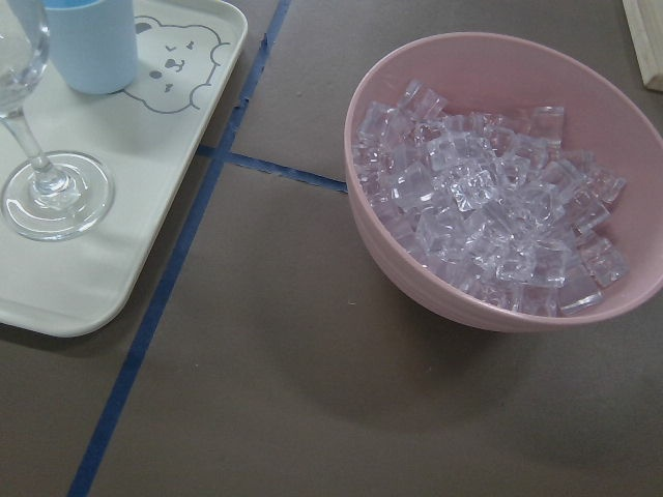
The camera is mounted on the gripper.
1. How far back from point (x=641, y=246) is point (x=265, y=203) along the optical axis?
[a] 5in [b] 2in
b
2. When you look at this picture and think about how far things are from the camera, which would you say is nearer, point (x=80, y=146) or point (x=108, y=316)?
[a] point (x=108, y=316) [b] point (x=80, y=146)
a
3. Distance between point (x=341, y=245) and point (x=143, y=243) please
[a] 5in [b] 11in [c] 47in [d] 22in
a
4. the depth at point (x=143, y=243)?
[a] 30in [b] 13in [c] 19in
b
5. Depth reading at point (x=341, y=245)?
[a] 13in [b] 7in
a
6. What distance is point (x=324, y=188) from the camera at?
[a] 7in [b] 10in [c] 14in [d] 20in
c
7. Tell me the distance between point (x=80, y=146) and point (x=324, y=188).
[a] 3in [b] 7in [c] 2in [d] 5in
b
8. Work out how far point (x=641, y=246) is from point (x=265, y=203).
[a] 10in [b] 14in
a
